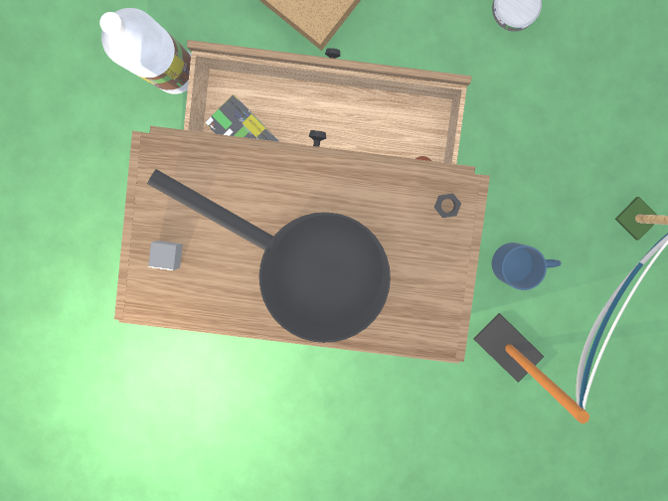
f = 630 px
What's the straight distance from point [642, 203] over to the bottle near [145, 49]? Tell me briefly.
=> Just about 91 cm.
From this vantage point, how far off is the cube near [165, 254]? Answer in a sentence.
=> The depth is 88 cm.
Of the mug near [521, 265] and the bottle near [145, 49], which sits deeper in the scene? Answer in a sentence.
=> The mug is further away.
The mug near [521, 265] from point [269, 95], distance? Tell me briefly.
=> Around 57 cm, point to point.
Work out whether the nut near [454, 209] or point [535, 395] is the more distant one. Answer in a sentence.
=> Point [535, 395], it's more distant.
